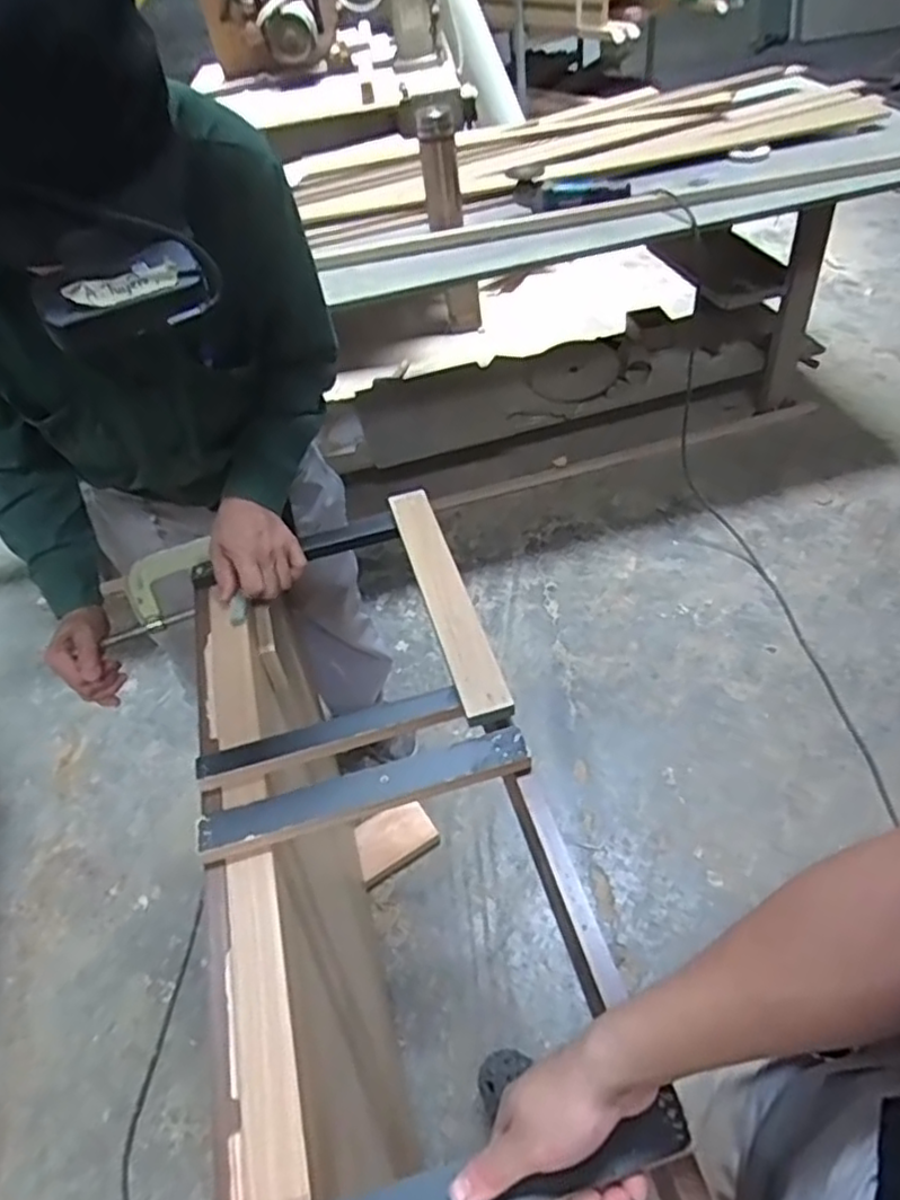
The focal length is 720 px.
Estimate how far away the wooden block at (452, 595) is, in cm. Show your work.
Edge pixels: (406, 492), (494, 729)
True size ≈ 26.8 cm
Apparent size = sqrt((494 - 406)^2 + (729 - 492)^2) = 253 px
Distance = focal length * true size / apparent size = 720 * 26.8 / 253 = 76.3 cm
